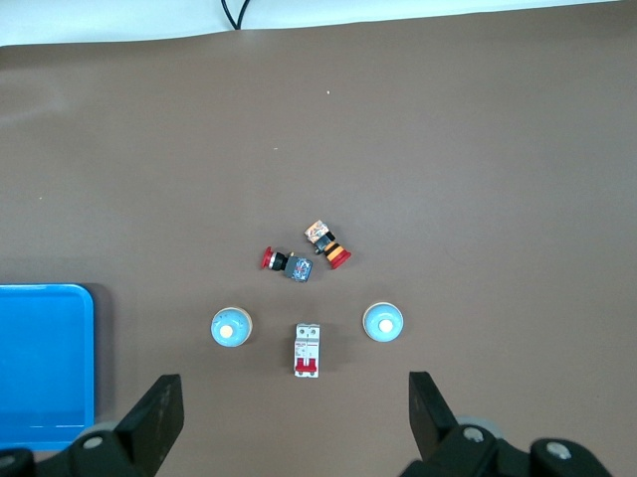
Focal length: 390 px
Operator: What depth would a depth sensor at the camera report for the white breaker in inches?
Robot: 23.2 inches
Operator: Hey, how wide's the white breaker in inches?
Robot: 1.4 inches
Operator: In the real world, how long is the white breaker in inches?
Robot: 3.0 inches
